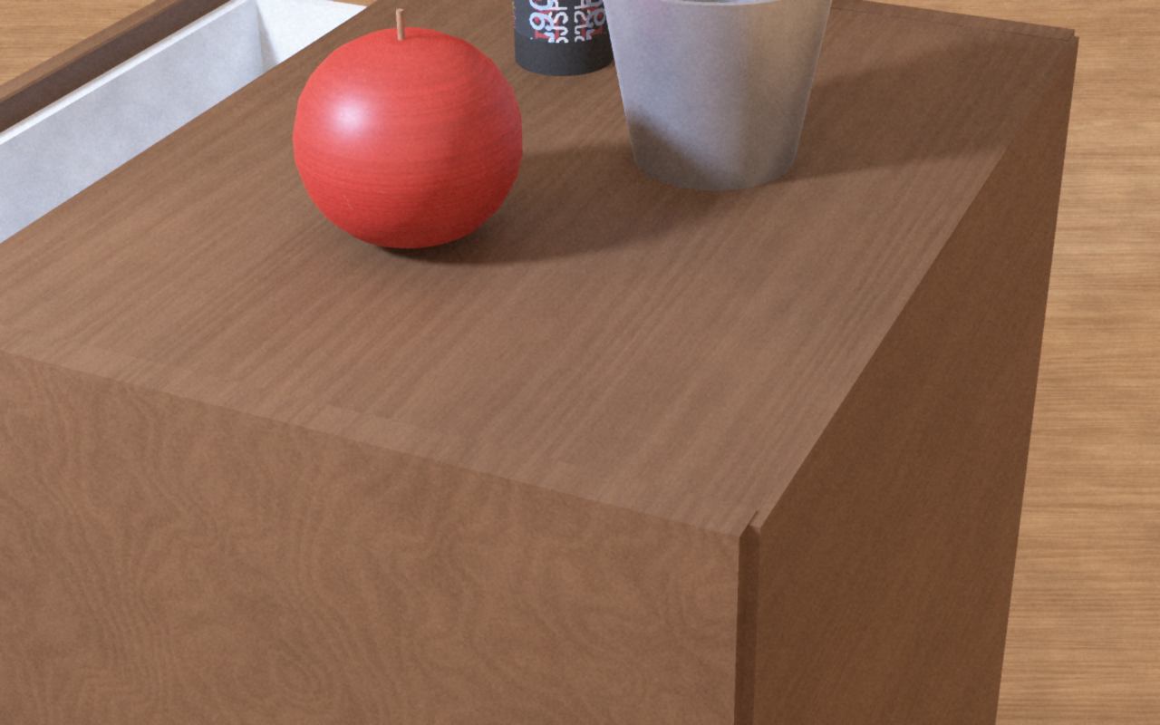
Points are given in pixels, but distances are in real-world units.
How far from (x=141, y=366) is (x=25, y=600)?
0.395 feet

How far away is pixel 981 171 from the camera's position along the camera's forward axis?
71.4 centimetres

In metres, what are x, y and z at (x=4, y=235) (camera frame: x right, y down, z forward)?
(-0.252, -0.056, 0.840)

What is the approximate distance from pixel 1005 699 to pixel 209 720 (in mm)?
658

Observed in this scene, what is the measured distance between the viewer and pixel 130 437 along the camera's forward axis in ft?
1.986

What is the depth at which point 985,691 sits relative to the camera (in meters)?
0.970

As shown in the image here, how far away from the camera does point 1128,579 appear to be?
50.46 inches

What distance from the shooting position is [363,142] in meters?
0.623

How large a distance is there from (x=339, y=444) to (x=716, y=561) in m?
0.120

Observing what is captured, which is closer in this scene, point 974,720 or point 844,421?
point 844,421

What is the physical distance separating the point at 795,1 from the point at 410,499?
22.8 cm

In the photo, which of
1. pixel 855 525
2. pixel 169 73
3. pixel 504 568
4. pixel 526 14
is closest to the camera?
pixel 504 568

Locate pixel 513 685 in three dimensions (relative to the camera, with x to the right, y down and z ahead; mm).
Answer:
(-20, 99, 585)

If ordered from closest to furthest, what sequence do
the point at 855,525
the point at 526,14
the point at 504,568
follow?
the point at 504,568 < the point at 855,525 < the point at 526,14

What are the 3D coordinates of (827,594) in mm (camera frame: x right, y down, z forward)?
(79, 74, 612)

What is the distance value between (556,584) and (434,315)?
0.376 feet

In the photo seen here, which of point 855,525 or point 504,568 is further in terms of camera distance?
point 855,525

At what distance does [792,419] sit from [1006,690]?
2.220ft

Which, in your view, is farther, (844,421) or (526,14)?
(526,14)

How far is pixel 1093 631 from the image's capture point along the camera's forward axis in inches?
48.66

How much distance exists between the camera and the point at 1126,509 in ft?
4.431

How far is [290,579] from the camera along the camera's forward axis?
0.605 metres

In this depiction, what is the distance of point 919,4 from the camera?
7.277ft
